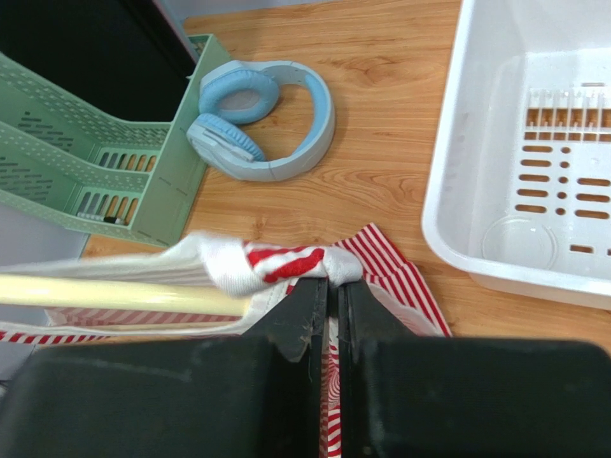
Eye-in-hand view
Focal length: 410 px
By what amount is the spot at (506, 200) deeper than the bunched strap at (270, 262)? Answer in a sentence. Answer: Depth difference is 29.5 centimeters.
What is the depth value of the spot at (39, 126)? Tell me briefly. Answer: Looks like 67.5 centimeters.
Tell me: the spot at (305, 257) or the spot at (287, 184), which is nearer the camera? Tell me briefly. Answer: The spot at (305, 257), by the look of it.
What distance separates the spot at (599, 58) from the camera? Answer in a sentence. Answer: The camera is 44.3 centimeters from the spot at (599, 58).
